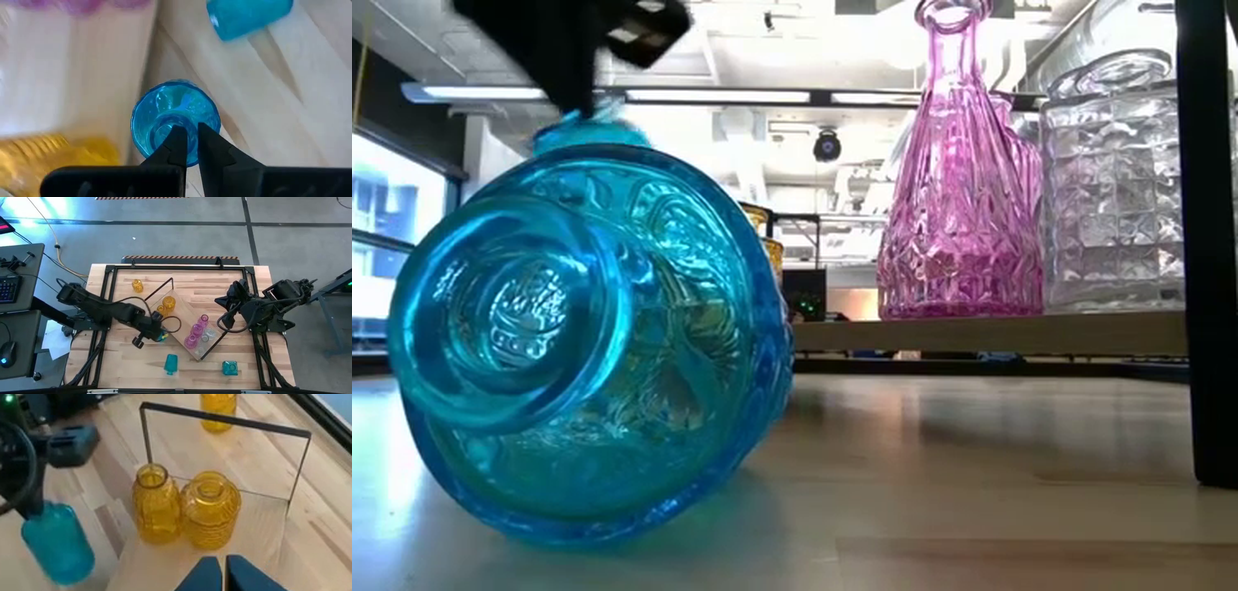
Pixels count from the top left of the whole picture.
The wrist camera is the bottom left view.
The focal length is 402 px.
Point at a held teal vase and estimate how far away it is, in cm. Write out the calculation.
Location: (58, 543)
Endpoints: (36, 558), (83, 529)
Size in pixels = sqrt((83 - 36)^2 + (558 - 529)^2) = 55 px
True size: about 6.2 cm
Distance from the camera = focal length * true size / size in pixels = 402 * 6.2 / 55 = 45.3 cm
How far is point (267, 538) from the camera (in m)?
0.526
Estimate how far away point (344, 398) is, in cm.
195.1
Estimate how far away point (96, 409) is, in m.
0.741
